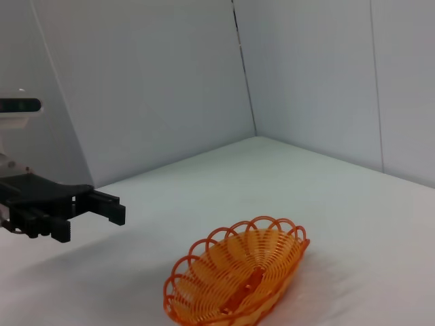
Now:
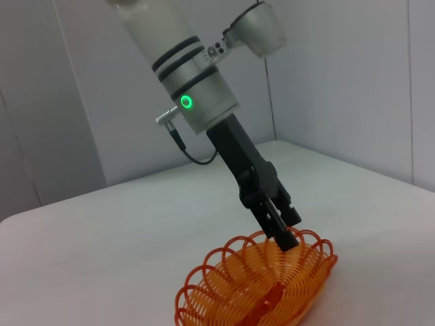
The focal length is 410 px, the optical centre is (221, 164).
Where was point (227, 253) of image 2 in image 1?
[210, 244]
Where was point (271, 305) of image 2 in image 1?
[252, 288]
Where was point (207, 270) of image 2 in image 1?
[192, 260]
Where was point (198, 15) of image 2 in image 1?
[176, 19]
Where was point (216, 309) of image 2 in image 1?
[201, 294]
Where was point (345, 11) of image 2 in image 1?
[314, 12]
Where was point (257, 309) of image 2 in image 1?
[239, 292]
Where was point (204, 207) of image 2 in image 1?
[189, 203]
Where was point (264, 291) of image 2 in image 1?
[245, 276]
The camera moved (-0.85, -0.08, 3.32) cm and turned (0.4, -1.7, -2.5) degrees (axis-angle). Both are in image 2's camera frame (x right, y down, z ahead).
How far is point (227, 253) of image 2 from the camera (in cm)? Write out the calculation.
In image 1: (210, 244)
Lens distortion: small
With the camera's turn undone = (210, 244) rotated by (-0.4, 1.7, 2.5) degrees = (219, 247)
Shift in x = 219 - 227 = -8 px, too small to triangulate
Depth ≈ 49.5 cm
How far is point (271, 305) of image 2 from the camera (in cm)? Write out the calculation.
In image 1: (252, 288)
Lens distortion: small
With the camera's turn undone = (252, 288) rotated by (-0.4, 1.7, 2.5) degrees = (259, 293)
Shift in x = 259 - 271 = -12 px
Pixels from centre = 259 - 221 = 38 px
Depth = (focal length * move right - pixels from centre * move ahead) / shift = (410 * (-0.85) - 38 * 3.32) / (-12) = (-348.5 - 126.16) / (-12) = -474.66 / (-12) = 39.6 cm
